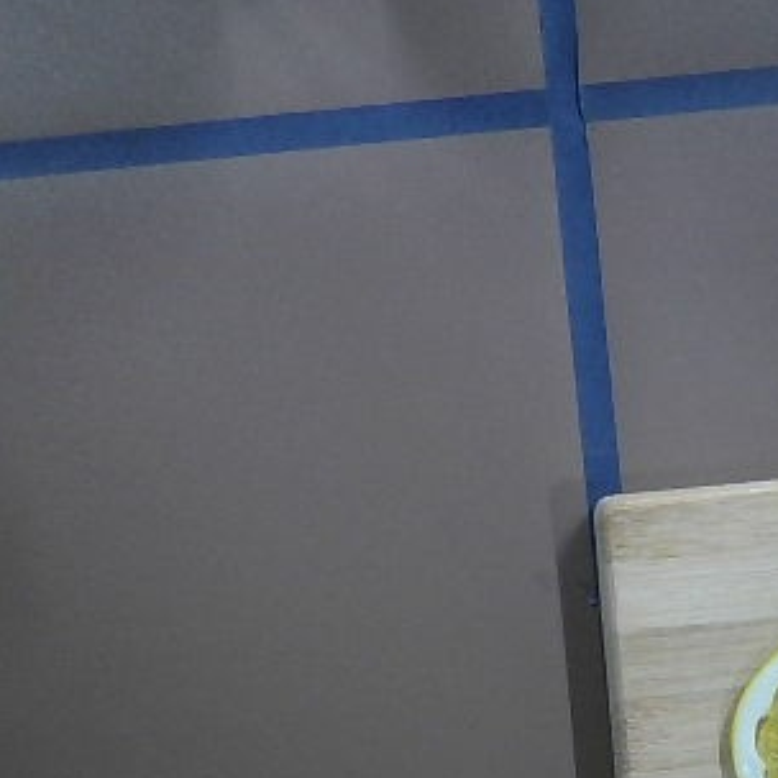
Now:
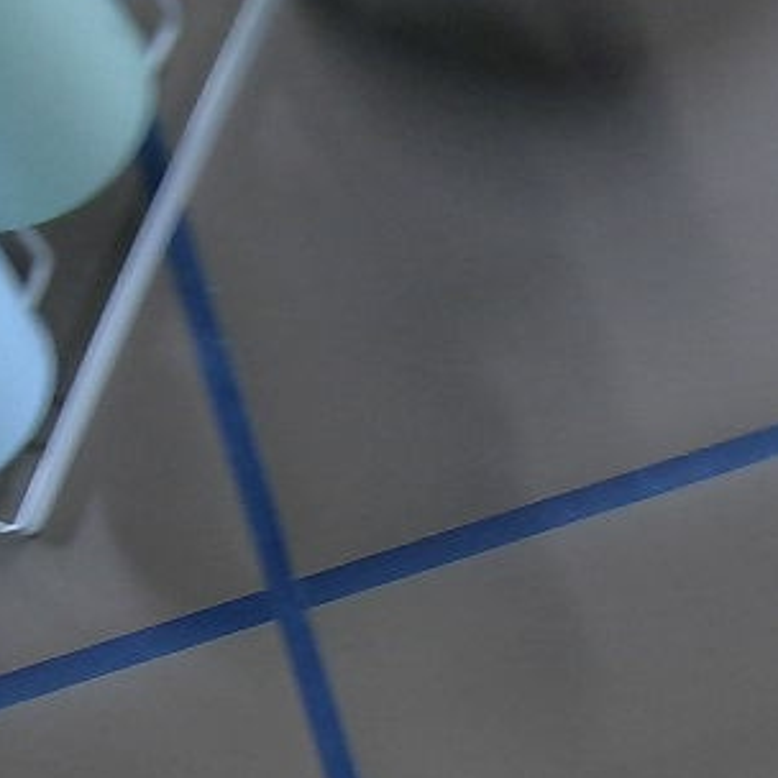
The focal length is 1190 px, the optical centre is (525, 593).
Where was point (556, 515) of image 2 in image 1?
out of view
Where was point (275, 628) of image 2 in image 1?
[546, 135]
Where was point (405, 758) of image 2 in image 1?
[663, 317]
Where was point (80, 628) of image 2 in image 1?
[329, 85]
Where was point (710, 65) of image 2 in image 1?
out of view
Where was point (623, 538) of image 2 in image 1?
out of view
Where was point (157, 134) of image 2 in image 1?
out of view
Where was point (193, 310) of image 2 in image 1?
out of view
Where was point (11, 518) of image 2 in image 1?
out of view
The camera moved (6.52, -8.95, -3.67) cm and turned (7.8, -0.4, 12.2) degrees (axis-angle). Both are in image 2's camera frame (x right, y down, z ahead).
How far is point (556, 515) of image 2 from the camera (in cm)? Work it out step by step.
In image 1: out of view, so can't triangulate
Depth ≈ 37.9 cm
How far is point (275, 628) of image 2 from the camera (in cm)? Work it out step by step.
In image 1: (546, 135)
Lens distortion: small
Corrected for the turn = (546, 135) rotated by (-7.8, 0.4, -12.2) degrees = (477, 316)
Disparity in y = 316 - 628 = -312 px
Pixels from centre = 316 - 593 = -277 px
Depth = (focal length · move down - pixels from centre · move ahead) / disparity = (1190 · (-8.95) - (-277) · (-3.67)) / (-312) = (-10650.5 - 1016.59) / (-312) = -11667.09 / (-312) = 37.4 cm
